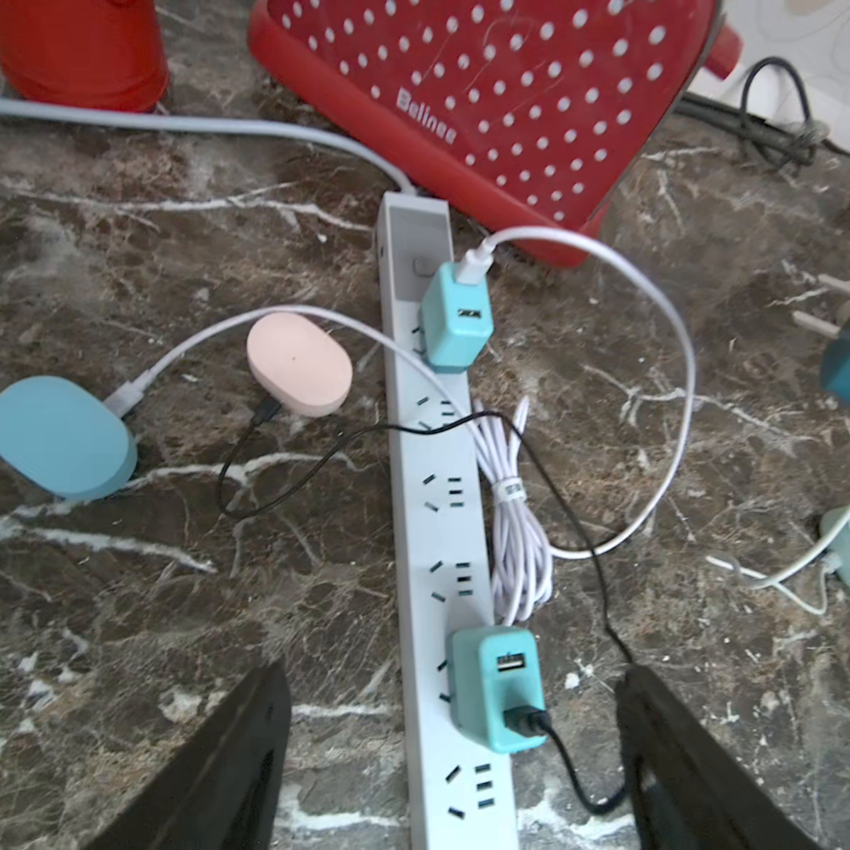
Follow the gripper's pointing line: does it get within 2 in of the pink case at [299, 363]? nope
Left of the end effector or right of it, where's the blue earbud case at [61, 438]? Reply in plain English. The side of the gripper that the blue earbud case at [61, 438] is on is the left.
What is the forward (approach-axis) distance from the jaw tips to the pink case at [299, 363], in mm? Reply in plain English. Moving straight along its axis, the tool tip reaches the level of the pink case at [299, 363] after 180 mm.
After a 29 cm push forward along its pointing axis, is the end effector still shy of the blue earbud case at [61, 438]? nope
